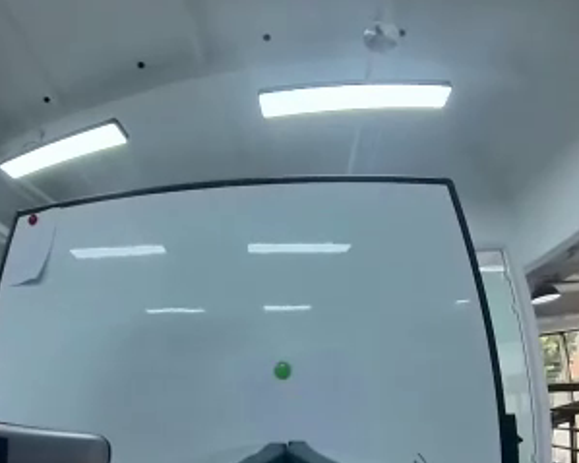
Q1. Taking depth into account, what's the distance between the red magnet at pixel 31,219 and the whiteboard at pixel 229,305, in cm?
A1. 62.2 centimetres

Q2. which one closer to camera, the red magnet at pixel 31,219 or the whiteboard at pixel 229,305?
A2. the whiteboard

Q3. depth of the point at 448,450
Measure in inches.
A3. 15.9 inches

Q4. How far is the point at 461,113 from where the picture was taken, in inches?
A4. 100.8 inches

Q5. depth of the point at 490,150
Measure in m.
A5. 2.785 metres

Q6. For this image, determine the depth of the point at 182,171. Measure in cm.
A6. 306.1 centimetres

